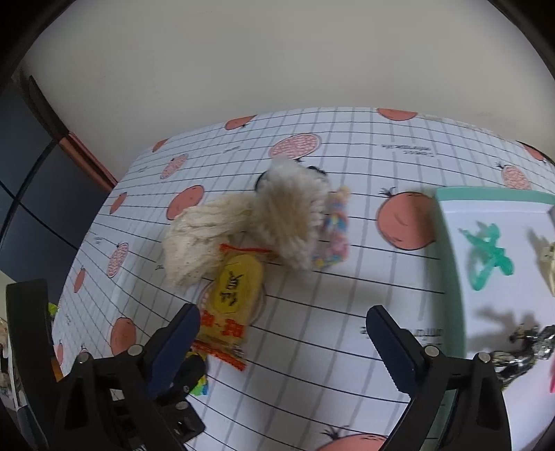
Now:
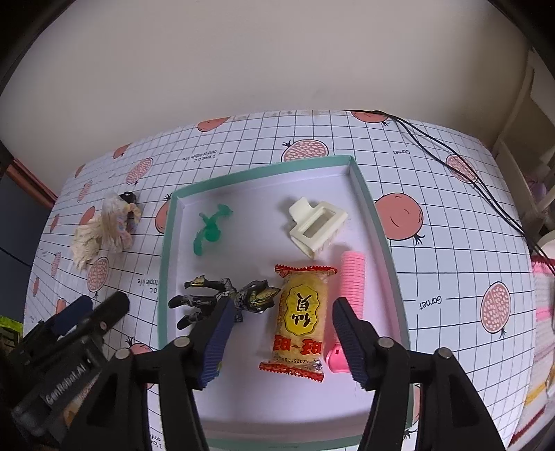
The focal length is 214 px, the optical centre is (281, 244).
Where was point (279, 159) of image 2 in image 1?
[503, 181]
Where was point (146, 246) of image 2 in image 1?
[371, 267]
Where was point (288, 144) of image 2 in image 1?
[500, 166]
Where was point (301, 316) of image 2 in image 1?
out of view
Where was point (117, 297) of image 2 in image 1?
moved
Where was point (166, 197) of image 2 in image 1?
[384, 193]
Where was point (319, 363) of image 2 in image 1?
out of view
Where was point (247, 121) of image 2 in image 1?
[443, 124]
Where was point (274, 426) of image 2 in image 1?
out of view
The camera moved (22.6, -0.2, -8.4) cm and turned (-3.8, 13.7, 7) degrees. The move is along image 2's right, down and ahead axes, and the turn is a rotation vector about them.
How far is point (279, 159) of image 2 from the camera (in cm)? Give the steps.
Same point in image 1: (503, 181)
Lens distortion: too large to triangulate
Depth by eye ≈ 28.1 cm
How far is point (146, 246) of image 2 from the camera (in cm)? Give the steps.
Same point in image 1: (371, 267)
Lens distortion: too large to triangulate
Depth by eye ≈ 26.1 cm
